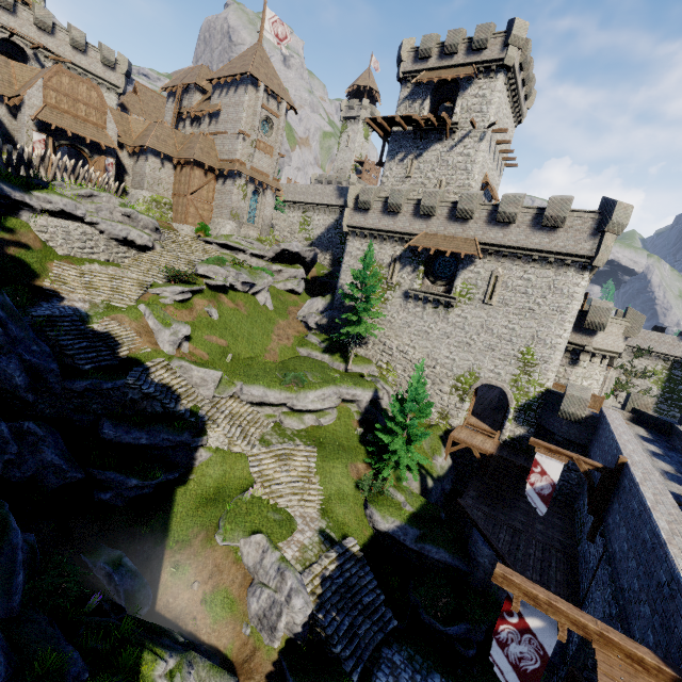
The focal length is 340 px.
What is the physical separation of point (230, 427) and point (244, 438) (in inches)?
41.9

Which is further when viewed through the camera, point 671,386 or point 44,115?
point 671,386

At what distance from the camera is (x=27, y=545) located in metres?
11.2

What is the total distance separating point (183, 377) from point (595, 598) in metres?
22.9

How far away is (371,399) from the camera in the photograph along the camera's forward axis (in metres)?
26.0

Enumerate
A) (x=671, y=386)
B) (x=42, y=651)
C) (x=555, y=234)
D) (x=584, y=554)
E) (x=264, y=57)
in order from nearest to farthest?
(x=42, y=651)
(x=584, y=554)
(x=555, y=234)
(x=264, y=57)
(x=671, y=386)

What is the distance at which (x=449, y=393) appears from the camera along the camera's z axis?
2817 centimetres

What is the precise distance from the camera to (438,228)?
27562 mm

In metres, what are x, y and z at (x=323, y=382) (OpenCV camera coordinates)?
(-1.31, 3.05, 25.36)

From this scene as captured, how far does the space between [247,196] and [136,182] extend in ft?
36.3

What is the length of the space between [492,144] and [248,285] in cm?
2674

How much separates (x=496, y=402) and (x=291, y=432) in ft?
78.6

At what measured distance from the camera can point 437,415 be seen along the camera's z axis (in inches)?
1110

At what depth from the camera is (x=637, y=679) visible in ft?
19.7

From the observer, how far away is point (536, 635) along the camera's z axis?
7.51 m

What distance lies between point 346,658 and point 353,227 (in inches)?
1166

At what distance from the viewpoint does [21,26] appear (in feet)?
113

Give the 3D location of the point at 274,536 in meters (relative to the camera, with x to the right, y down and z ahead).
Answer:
(-3.26, 9.58, 16.70)

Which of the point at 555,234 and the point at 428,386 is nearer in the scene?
the point at 555,234

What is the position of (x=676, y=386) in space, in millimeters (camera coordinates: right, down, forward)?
(45701, 6176, 46500)

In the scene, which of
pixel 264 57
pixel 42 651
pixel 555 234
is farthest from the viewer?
pixel 264 57

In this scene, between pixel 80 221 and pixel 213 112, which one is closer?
pixel 80 221

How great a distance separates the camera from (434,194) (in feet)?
88.8
